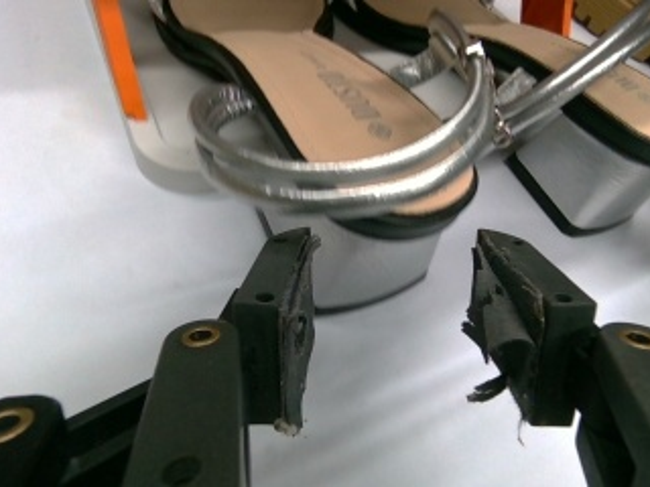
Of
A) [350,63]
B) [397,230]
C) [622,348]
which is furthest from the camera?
[350,63]

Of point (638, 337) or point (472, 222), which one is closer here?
point (638, 337)

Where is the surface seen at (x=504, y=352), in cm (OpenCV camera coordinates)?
(3.3, 2.0, 7.9)

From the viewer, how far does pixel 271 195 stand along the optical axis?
0.093m

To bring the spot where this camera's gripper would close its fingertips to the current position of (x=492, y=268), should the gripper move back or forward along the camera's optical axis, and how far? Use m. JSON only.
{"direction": "back", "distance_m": 0.020}

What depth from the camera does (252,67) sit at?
0.149m

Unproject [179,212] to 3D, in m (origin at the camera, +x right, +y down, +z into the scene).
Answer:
(-0.051, -0.011, 0.161)

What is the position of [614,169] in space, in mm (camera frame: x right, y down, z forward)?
(112, -29, 162)

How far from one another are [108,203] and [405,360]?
0.375 feet

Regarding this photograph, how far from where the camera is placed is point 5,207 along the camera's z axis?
151mm

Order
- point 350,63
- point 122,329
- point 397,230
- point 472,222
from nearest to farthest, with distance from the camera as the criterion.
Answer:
point 397,230 < point 122,329 < point 350,63 < point 472,222

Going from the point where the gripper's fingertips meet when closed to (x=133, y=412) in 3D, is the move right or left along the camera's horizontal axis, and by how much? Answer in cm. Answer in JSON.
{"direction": "left", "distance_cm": 4.6}

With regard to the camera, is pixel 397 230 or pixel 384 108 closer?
pixel 397 230

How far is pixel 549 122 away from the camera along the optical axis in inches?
7.06

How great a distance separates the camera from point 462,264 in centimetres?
16.8

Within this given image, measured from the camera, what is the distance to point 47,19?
0.213 meters

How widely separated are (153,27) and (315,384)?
0.177m

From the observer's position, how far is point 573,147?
17.2cm

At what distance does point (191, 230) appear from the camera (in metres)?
0.157

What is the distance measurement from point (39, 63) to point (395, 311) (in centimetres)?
18.1

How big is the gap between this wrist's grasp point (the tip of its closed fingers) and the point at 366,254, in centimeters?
1.8

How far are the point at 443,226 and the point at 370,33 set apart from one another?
6.75 inches

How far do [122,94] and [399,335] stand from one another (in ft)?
0.428

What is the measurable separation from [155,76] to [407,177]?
0.139m

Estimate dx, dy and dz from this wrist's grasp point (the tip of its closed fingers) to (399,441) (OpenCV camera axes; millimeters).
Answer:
(4, 50, 14)

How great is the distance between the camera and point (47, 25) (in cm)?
21.1

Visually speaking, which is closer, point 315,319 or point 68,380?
point 68,380
